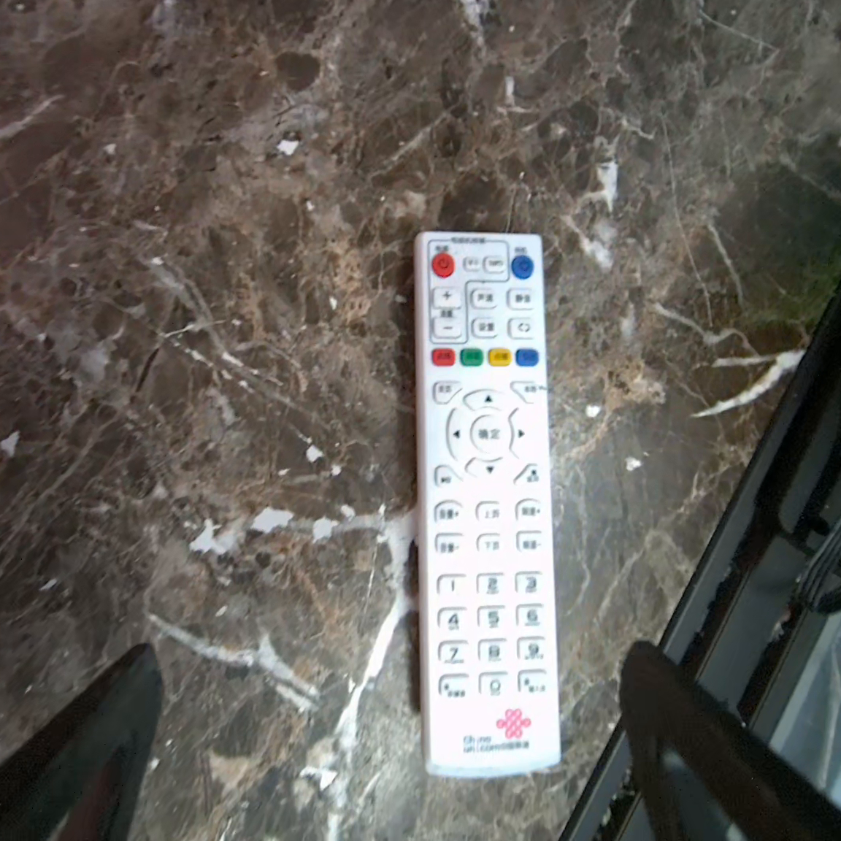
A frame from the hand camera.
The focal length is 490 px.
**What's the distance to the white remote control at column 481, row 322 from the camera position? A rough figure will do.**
0.18 m

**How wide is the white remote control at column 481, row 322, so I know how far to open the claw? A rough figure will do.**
0.05 m

